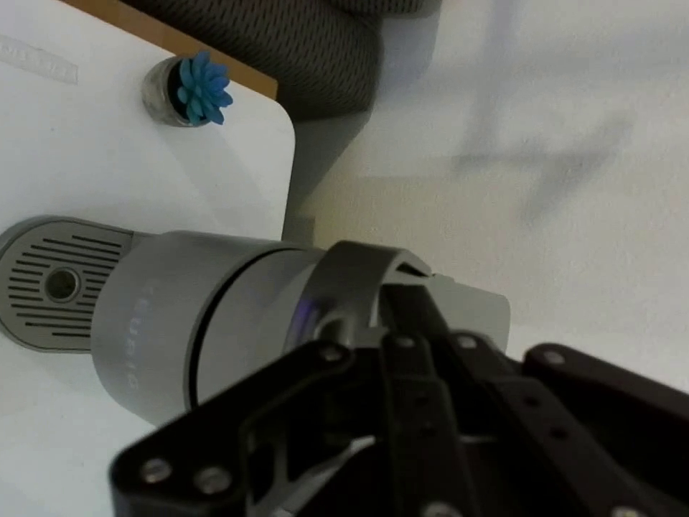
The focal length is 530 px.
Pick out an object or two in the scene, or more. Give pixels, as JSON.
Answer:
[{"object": "handle", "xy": [342, 288]}]

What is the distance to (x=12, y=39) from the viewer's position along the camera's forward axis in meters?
0.393

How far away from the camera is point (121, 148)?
0.473 meters

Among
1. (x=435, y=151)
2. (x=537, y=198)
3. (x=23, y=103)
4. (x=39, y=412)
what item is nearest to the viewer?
(x=23, y=103)

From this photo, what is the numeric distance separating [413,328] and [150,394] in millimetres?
148

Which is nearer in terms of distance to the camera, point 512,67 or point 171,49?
point 171,49

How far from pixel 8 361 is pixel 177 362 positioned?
0.295 m

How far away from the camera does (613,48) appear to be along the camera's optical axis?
66.9cm

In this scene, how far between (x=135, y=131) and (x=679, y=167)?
0.587 metres

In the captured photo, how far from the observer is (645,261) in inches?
24.63

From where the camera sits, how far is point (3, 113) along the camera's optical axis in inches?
15.55

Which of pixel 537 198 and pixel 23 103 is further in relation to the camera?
pixel 537 198

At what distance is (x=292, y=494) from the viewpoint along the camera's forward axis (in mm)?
109

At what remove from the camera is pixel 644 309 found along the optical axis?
0.620 metres

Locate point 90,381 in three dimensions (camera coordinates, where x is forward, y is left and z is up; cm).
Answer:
(47.8, 23.6, -11.5)

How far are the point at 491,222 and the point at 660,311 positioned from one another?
0.228m

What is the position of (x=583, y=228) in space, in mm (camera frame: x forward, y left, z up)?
(671, -294, 37)

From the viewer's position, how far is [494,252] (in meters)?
0.737
